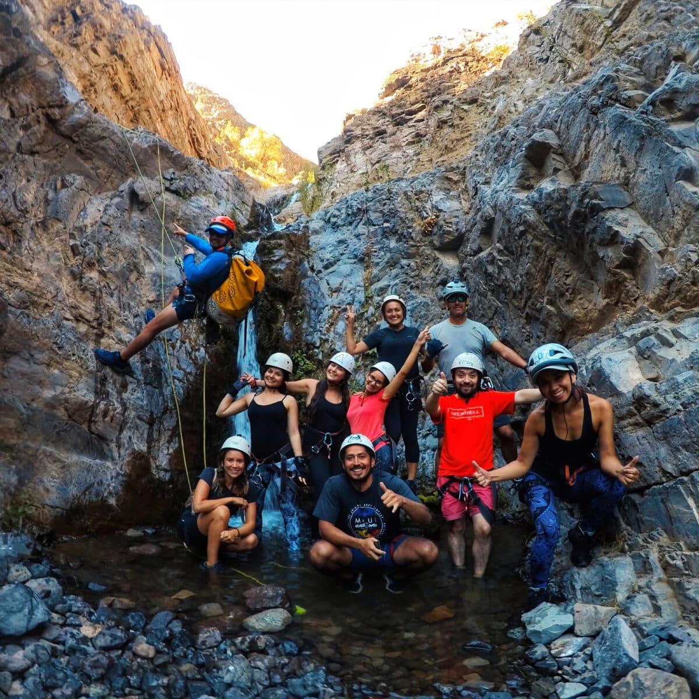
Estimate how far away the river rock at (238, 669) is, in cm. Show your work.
Opposite edges: (239, 654), (239, 687)
True size ≈ 23.2 cm
Apparent size = 687 - 654 = 33 px
Focal length ≈ 560 px
Distance = focal length · true size / apparent size = 560 · 23.2 / 33 = 393.7 cm
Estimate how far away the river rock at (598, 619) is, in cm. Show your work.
Opposite edges: (573, 612), (616, 612)
True size ≈ 33.5 cm
Apparent size = 616 - 573 = 43 px
Distance = focal length · true size / apparent size = 560 · 33.5 / 43 = 436.3 cm
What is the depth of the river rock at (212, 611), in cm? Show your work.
Opposite edges: (199, 611), (222, 608)
True size ≈ 20.7 cm
Apparent size = √((222 - 199)² + (611 - 608)²) = 23 px
Distance = focal length · true size / apparent size = 560 · 20.7 / 23 = 504.0 cm
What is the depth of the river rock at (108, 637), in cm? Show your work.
Opposite edges: (92, 641), (127, 636)
True size ≈ 26.3 cm
Apparent size = √((127 - 92)² + (641 - 636)²) = 35 px
Distance = focal length · true size / apparent size = 560 · 26.3 / 35 = 420.8 cm
